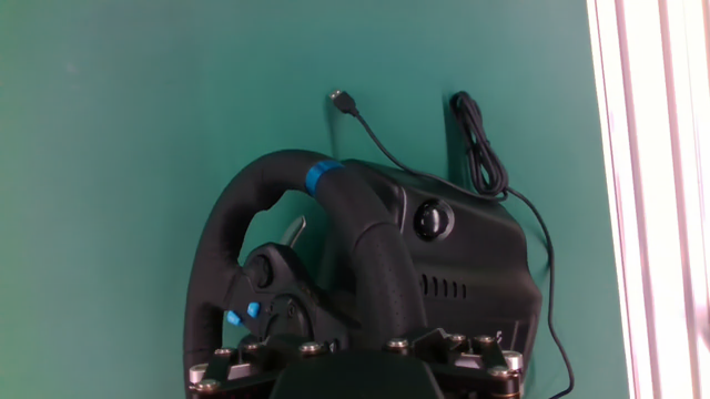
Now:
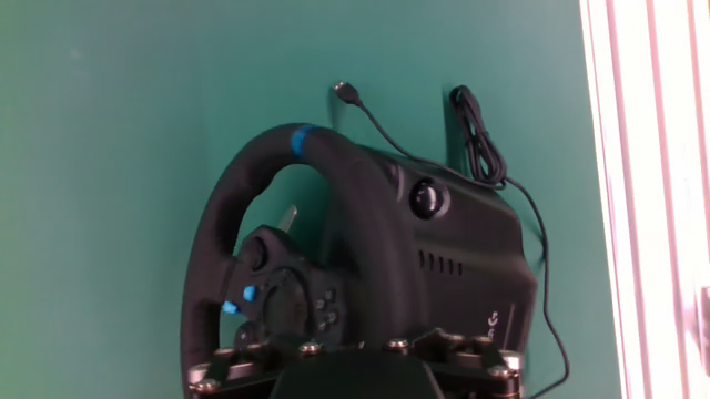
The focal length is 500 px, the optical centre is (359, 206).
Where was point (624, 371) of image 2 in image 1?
[631, 375]
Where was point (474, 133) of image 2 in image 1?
[475, 141]
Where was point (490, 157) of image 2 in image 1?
[491, 167]
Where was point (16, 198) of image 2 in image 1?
out of view
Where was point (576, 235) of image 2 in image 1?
[581, 239]
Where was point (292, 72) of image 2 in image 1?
[282, 79]
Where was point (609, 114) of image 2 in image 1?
[618, 112]
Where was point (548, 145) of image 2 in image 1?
[552, 147]
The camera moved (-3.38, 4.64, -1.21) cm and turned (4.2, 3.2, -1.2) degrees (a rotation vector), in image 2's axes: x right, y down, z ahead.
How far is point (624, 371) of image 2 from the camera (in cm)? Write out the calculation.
Same point in image 1: (631, 375)
Lens distortion: small
Corrected for the turn = (631, 375) rotated by (-4.2, -3.2, 1.2) degrees = (599, 417)
Shift in y = 417 - 371 = 46 px
Pixels from centre = 417 - 206 = 211 px
Depth = (focal length × move down - pixels from centre × move ahead) / shift = (500 × 4.64 - 211 × (-1.21)) / 46 = (2320 - (-255.31)) / 46 = 2575.31 / 46 = 56.0 cm
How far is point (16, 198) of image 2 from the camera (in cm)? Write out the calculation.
Same point in image 1: out of view, so can't triangulate
Estimated depth ≈ 53.5 cm
